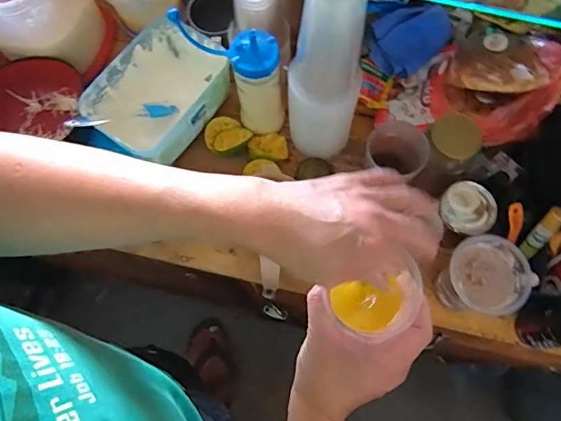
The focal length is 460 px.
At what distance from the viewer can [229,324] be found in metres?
1.493

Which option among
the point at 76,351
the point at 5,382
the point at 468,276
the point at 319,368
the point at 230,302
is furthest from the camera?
the point at 230,302

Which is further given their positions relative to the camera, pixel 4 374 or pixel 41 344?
pixel 41 344

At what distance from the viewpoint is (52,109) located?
736 millimetres

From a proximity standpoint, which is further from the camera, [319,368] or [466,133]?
[466,133]

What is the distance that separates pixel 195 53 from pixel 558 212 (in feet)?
1.912

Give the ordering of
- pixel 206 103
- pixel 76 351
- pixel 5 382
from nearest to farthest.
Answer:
pixel 5 382 < pixel 76 351 < pixel 206 103

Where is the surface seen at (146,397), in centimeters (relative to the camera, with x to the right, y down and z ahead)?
(-11.0, 15.4, 38.9)

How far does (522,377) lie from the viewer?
1339 millimetres

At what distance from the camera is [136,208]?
1.119 ft

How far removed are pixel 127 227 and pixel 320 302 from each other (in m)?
0.173

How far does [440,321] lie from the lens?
24.93 inches

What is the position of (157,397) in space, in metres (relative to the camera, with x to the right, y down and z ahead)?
(-0.106, 0.162, 0.408)

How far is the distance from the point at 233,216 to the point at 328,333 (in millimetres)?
140

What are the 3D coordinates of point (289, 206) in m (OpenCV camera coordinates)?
(0.007, -0.004, 0.350)

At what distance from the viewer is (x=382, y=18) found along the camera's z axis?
0.677 meters

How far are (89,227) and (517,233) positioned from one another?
1.684ft

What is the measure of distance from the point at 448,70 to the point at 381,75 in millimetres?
96

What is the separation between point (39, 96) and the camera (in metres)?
0.732

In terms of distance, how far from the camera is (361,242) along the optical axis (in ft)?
1.113

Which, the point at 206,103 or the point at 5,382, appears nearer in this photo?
the point at 5,382

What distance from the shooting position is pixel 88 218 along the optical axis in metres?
0.351

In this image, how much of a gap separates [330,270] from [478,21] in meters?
0.537
